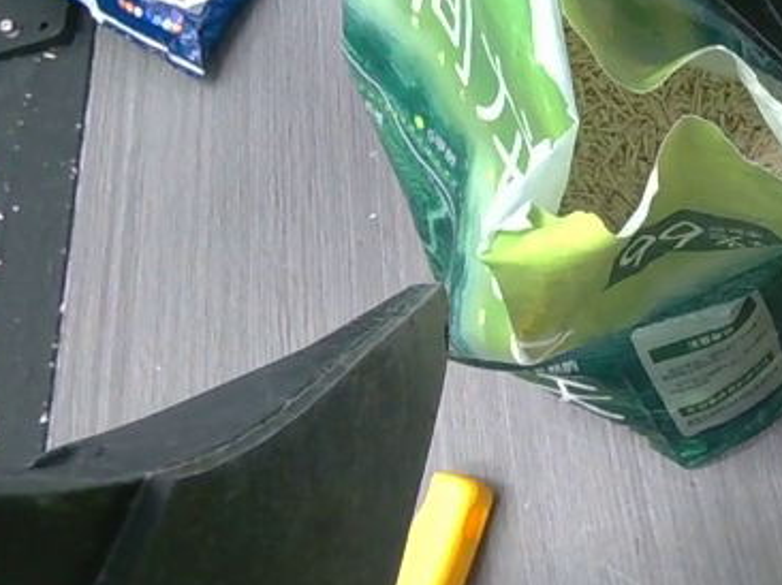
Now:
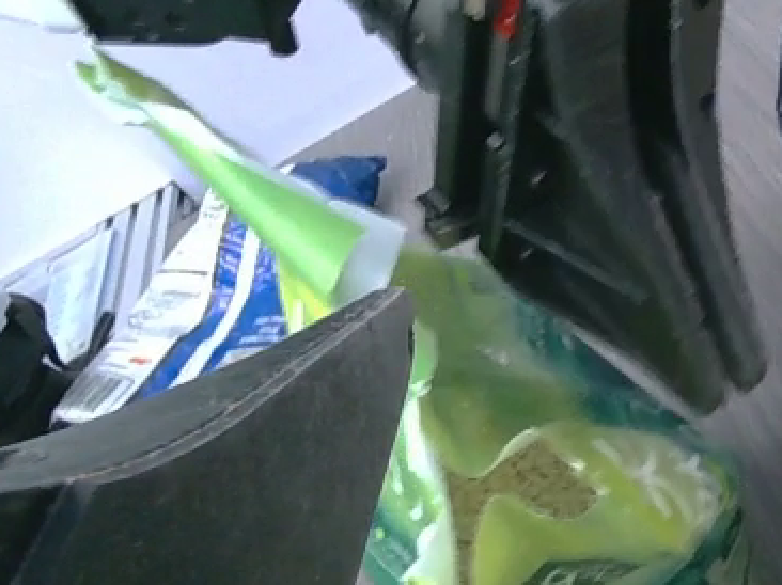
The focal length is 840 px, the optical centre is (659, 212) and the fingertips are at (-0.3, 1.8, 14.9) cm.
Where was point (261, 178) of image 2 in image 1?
out of view
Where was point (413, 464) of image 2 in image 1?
[540, 54]
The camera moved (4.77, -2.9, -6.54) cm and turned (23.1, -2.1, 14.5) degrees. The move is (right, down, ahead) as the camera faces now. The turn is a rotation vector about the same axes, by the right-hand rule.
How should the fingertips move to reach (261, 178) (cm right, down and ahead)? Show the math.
In image 1: out of view, so can't triangulate
Depth by eye ~ 20.0 cm
Right of the camera = (x - centre x) * depth / focal length = (261 - 659) * 20.0 / 840 = -9.5 cm
Down from the camera = (y - centre y) * depth / focal length = (178 - 212) * 20.0 / 840 = -0.8 cm
From the fingertips = (right, down, depth) - fingertips = (-9.5, -0.8, 20.0) - (-0.3, 1.8, 14.9) = (-9.2, -2.6, 5.1) cm
Between the fingers? no
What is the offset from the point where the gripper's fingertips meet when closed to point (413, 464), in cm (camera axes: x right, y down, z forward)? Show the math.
In image 1: (540, 54)
Lens distortion: small
Without the rotation = (540, 54) rotated by (-23.1, 2.1, -14.5) degrees = (577, 425)
Shift in x = 577 - 413 = 164 px
Pixels from centre = 577 - 659 = -82 px
Depth = (focal length * move right - pixels from centre * move ahead) / shift = (840 * 4.77 - (-82) * (-6.54)) / 164 = (4006.8 - 536.28) / 164 = 3470.52 / 164 = 21.2 cm
Right of the camera = (x - centre x) * depth / focal length = (413 - 659) * 21.2 / 840 = -6.2 cm
Down from the camera = (y - centre y) * depth / focal length = (464 - 212) * 21.2 / 840 = 6.4 cm
From the fingertips = (right, down, depth) - fingertips = (-6.2, 6.4, 21.2) - (-0.3, 1.8, 14.9) = (-5.9, 4.6, 6.3) cm
Between the fingers? no
